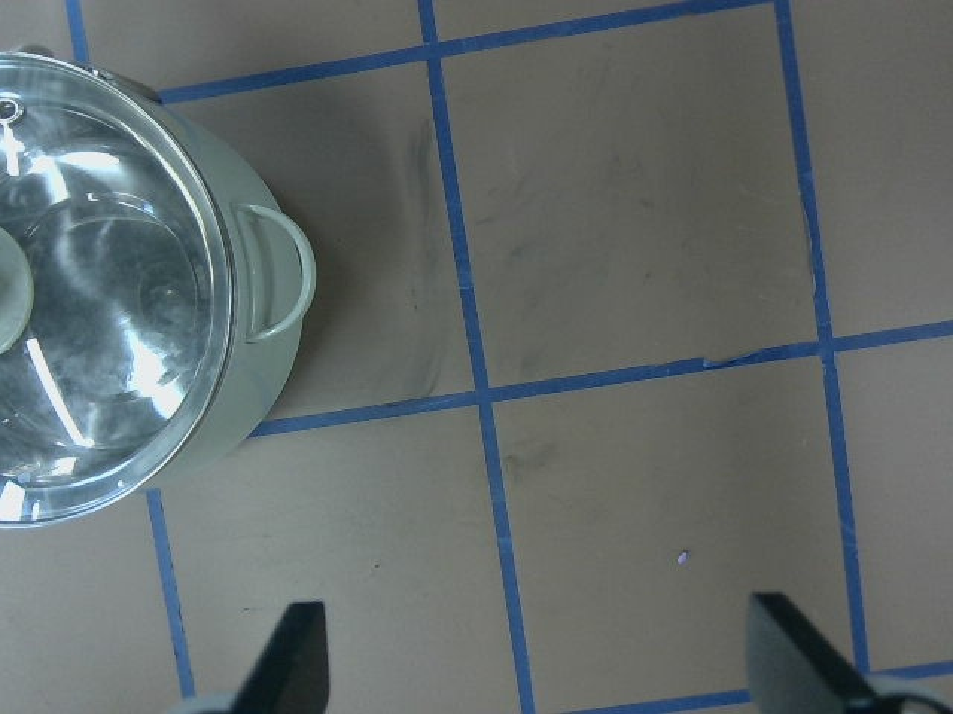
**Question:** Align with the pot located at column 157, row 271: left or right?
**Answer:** left

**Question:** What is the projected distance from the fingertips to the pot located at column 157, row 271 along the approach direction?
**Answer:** 28.0 centimetres

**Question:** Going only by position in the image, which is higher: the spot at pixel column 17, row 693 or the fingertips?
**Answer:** the fingertips

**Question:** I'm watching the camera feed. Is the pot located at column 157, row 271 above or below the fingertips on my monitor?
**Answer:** above

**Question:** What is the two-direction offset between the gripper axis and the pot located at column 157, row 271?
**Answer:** left by 21.5 centimetres, up by 8.6 centimetres

